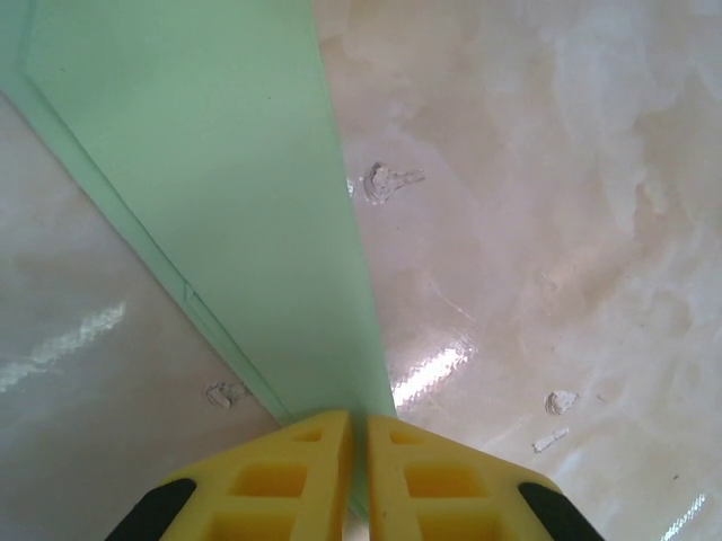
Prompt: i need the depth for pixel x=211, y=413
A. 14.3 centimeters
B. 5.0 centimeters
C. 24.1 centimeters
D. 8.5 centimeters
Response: D.

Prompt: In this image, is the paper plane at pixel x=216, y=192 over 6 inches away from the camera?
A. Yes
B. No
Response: B.

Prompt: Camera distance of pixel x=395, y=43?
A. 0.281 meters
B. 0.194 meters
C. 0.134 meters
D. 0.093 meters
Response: D.

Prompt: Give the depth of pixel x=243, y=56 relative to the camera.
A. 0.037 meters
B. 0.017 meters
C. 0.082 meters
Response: C.

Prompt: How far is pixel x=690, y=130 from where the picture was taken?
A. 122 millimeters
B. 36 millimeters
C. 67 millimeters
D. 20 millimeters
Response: A.

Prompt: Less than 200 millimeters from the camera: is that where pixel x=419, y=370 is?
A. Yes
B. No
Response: A.

